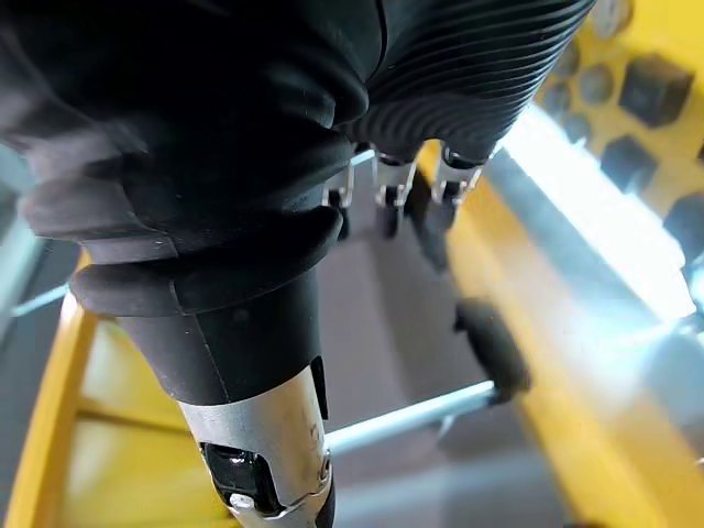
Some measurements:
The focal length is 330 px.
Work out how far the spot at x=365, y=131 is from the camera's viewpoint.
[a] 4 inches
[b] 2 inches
[a]
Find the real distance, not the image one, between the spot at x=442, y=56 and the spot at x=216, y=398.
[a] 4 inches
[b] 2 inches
[a]
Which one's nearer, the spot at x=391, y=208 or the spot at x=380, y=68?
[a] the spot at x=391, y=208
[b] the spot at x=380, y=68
[b]
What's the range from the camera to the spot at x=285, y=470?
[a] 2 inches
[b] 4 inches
[b]
